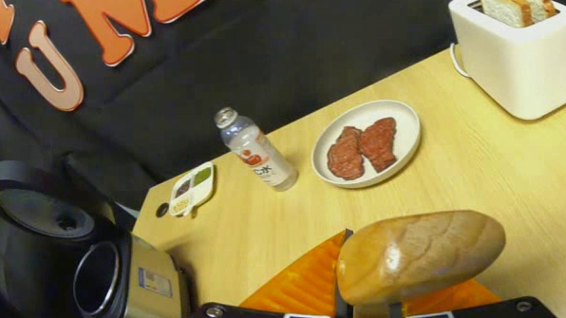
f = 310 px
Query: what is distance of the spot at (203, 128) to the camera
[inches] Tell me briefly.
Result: Depth: 32.2 inches.
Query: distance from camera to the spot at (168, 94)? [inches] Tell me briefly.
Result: I'd say 29.3 inches.
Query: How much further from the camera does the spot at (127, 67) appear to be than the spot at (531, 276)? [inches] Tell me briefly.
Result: 18.7 inches, approximately.
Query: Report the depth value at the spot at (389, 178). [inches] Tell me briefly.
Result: About 17.3 inches from the camera.
